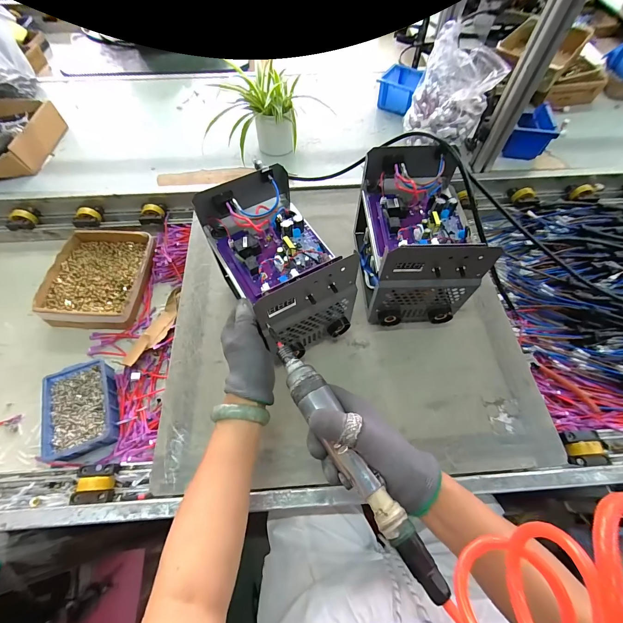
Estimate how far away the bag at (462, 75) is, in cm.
67.1
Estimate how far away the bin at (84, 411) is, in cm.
53.3
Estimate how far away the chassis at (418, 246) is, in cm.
51.9
